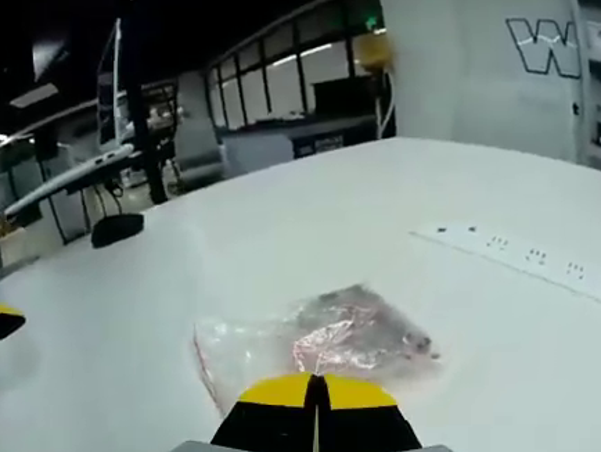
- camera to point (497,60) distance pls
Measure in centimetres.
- About 167.5 centimetres.
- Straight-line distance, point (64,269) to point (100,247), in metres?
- About 0.073 metres.
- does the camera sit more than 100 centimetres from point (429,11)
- Yes.
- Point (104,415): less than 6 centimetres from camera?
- No.
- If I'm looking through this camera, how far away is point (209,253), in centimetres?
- About 31.1 centimetres.
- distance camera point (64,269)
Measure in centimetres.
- About 32.6 centimetres.
